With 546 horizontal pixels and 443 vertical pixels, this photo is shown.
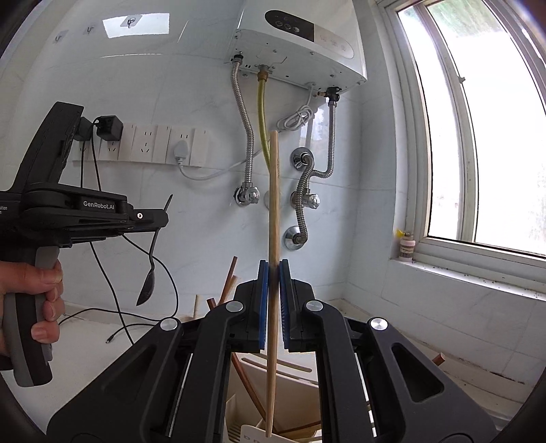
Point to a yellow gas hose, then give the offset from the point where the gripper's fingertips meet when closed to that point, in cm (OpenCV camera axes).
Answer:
(262, 116), offset (-2.2, -25.9, 30.4)

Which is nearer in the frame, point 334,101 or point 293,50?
point 293,50

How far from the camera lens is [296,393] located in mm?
151

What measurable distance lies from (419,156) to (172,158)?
2.118 feet

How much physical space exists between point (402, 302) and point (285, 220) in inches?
15.23

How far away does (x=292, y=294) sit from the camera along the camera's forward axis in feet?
0.292

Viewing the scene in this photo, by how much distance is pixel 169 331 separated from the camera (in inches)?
2.42

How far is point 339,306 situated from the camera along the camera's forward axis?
626mm

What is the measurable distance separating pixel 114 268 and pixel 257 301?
1.566 feet

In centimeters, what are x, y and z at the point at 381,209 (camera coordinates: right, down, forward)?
(31.1, -1.9, 53.8)

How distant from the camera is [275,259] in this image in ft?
0.388

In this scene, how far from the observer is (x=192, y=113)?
418 millimetres

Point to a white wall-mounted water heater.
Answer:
(300, 41)

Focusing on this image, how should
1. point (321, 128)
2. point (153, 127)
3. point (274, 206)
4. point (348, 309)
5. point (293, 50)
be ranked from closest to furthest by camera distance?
point (274, 206) < point (293, 50) < point (153, 127) < point (321, 128) < point (348, 309)

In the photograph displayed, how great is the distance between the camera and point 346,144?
59.0 centimetres

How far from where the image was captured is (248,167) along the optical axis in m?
0.456

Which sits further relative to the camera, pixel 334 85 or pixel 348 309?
pixel 348 309

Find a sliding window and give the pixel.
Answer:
(478, 136)

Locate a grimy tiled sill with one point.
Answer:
(467, 276)

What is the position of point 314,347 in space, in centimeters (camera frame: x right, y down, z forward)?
(1.6, 5.0, 6.7)

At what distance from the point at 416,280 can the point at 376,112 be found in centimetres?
50.1

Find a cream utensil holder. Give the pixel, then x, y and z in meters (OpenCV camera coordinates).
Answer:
[290, 385], at (0.019, 0.166, 0.154)
